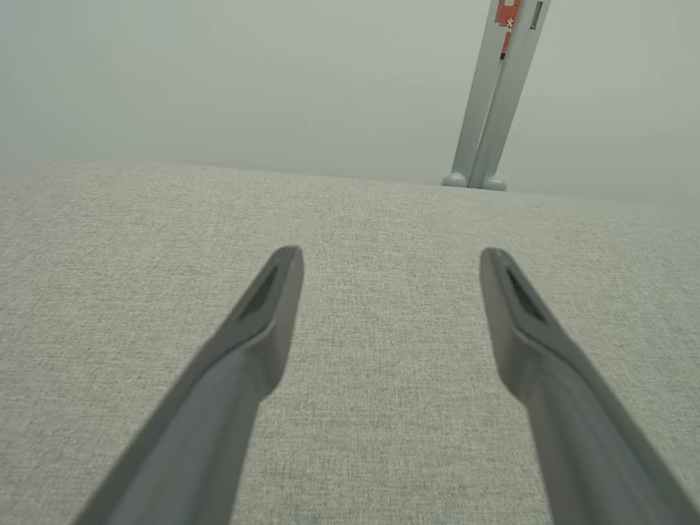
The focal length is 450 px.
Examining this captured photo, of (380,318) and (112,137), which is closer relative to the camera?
(380,318)

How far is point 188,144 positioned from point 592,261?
1.945ft

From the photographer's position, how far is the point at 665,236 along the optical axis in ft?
1.18

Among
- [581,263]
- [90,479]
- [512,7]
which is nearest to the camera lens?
[90,479]

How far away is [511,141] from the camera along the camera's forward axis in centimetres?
67.5

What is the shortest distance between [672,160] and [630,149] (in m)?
0.08

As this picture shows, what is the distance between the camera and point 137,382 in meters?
0.21

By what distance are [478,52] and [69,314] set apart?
0.58 m

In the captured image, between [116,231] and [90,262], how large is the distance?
0.03m

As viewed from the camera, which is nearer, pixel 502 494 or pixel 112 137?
pixel 502 494

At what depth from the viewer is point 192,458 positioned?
65 millimetres

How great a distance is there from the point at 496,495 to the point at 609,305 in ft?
0.51

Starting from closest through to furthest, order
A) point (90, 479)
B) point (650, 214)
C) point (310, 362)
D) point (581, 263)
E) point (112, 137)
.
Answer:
point (90, 479), point (310, 362), point (581, 263), point (650, 214), point (112, 137)

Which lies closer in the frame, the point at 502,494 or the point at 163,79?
the point at 502,494

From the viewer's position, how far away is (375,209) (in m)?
0.35

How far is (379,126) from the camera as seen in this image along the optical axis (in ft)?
2.18

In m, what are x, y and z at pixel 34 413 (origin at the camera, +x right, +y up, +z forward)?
(-0.134, -0.064, 0.197)

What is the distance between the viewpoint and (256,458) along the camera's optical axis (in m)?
0.19

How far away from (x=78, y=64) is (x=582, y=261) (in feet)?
2.24

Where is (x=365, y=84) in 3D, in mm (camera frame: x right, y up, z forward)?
(23, 257, 626)

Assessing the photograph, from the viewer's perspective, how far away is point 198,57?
609mm

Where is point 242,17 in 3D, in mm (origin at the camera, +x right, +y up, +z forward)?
(-142, 325, 577)

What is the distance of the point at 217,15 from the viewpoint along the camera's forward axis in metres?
0.57
